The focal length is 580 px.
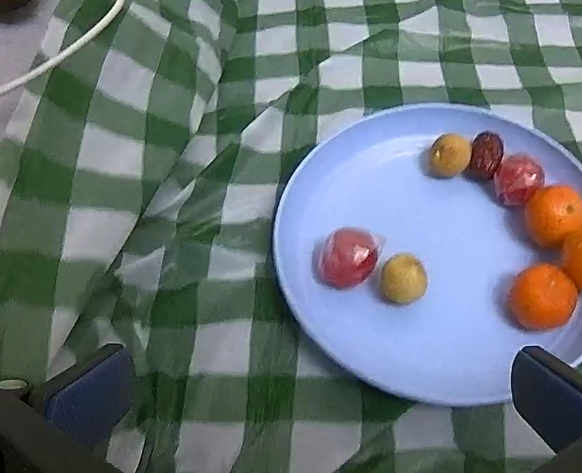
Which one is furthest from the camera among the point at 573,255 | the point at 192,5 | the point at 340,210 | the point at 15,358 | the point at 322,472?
the point at 192,5

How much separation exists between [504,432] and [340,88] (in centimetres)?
26.2

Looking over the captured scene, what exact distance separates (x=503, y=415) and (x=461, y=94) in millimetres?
235

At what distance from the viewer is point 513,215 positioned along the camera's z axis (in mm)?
334

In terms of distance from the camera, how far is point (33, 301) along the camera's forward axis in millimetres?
205

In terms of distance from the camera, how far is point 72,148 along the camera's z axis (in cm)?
26.9

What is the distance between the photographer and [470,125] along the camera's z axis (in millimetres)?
360

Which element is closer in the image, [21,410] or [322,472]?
[21,410]

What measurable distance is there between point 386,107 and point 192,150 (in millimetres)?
140

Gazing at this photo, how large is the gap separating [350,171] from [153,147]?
0.406ft

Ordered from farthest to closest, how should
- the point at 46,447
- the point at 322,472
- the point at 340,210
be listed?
1. the point at 340,210
2. the point at 322,472
3. the point at 46,447

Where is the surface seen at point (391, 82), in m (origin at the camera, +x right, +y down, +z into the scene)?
(0.074, -0.113, 0.413)

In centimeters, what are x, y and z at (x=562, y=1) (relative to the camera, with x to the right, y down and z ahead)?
(24.5, -21.2, 45.2)

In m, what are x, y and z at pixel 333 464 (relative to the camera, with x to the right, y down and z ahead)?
(0.019, 0.107, 0.258)

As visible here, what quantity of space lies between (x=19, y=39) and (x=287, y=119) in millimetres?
193

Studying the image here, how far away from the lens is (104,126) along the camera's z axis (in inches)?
11.45

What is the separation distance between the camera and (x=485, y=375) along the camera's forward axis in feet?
0.926

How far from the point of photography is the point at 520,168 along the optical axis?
0.327 metres

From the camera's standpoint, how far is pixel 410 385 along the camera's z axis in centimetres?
27.8

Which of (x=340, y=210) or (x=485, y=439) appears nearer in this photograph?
(x=485, y=439)

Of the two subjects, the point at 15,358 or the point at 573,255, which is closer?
the point at 15,358

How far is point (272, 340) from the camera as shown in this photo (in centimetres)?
30.6
